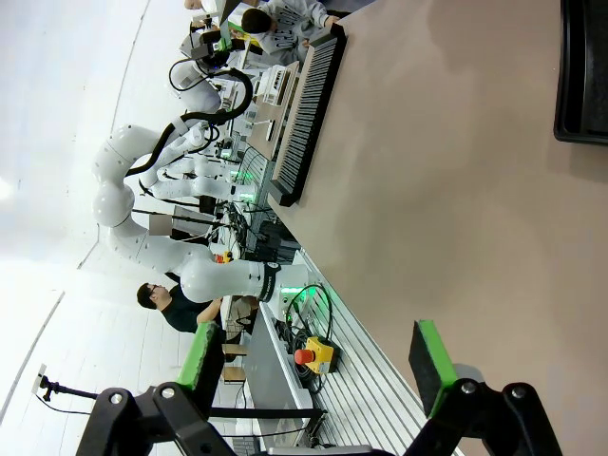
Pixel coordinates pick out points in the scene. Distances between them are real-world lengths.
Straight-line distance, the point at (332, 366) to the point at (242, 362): 1.79 meters.
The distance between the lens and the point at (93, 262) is 4.32 meters.
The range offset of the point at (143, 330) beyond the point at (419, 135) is 2.99 meters.
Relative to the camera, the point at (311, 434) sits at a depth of 0.81 meters.
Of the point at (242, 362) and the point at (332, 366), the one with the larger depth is the point at (242, 362).
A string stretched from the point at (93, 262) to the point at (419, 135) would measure 5.09 meters.
